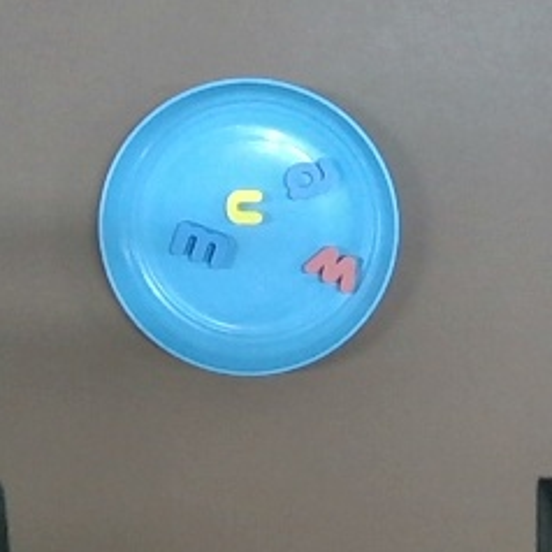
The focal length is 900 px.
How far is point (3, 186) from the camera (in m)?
0.614
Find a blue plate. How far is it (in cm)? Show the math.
Position in the image: (249, 221)
Edge pixels: (100, 227), (397, 227)
Apparent span = 397 - 100 = 297 px
Physical span ~ 19.7 cm
Distance from the camera = focal length * physical span / apparent span = 900 * 19.7 / 297 = 59.7 cm
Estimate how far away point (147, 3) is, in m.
0.605
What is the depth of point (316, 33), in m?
0.606
